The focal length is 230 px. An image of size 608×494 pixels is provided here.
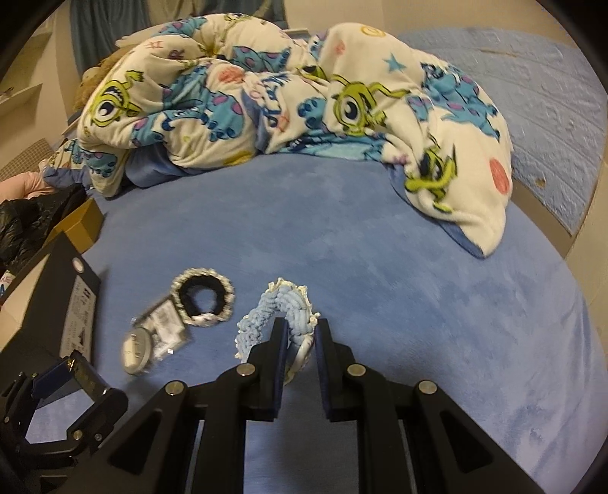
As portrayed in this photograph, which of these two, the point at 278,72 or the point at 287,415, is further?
the point at 278,72

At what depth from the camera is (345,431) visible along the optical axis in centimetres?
13.3

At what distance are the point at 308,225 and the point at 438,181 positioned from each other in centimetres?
17.9

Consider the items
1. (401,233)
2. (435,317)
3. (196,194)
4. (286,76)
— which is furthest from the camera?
(286,76)

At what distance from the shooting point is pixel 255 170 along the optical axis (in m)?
0.476

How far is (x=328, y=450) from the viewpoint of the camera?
0.408 feet

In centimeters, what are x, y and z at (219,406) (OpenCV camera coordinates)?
(-2.5, 4.4, 5.9)

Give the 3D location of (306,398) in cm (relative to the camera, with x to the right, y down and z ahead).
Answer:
(0.5, 10.3, 15.6)

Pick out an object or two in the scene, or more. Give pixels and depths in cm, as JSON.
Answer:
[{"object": "blue scrunchie", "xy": [277, 308], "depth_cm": 13.3}]

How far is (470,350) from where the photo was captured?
0.485ft

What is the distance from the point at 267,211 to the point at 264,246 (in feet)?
0.256

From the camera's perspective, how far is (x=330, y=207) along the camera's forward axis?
0.323 m

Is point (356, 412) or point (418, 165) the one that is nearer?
point (356, 412)

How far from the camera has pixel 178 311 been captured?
0.728 feet

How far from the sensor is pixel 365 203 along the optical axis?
1.038ft

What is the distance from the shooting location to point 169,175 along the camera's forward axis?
551 mm

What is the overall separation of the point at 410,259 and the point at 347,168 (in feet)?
0.808

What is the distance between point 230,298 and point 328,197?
0.208 metres
